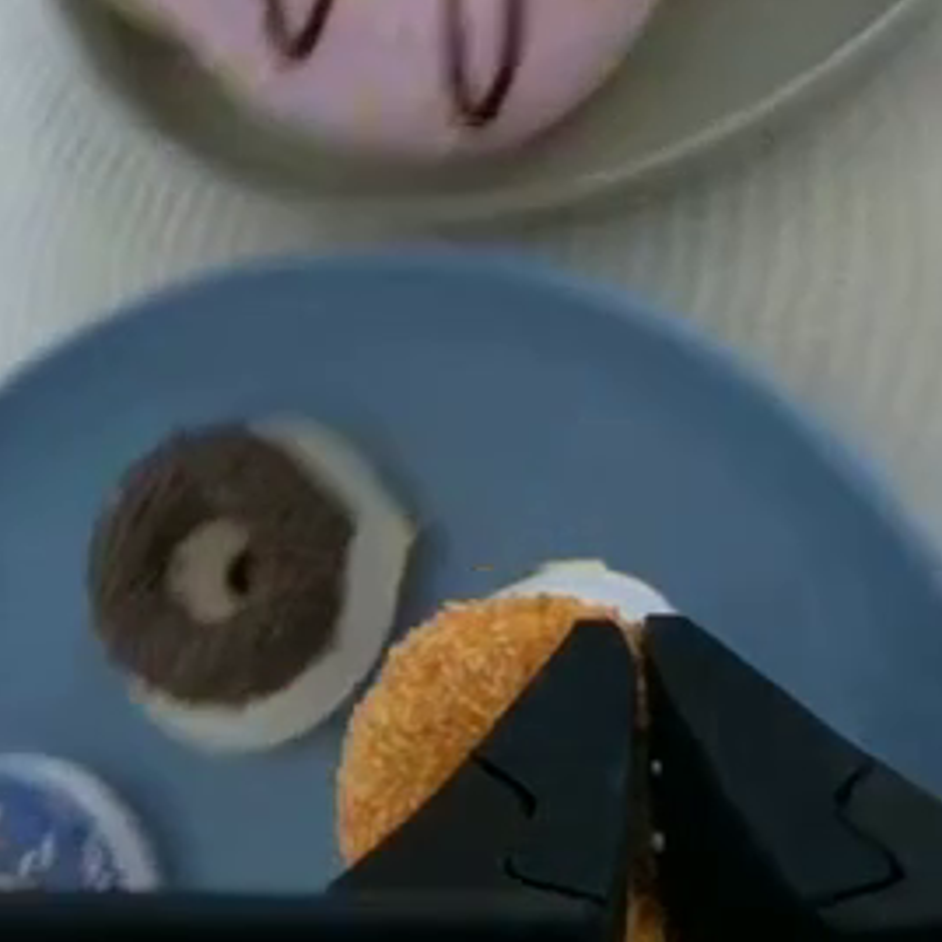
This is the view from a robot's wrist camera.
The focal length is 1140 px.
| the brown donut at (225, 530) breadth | 0.040 meters. |
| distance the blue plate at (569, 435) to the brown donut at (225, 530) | 0.054 meters. |
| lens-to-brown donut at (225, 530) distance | 0.172 meters. |
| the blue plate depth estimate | 0.168 meters. |
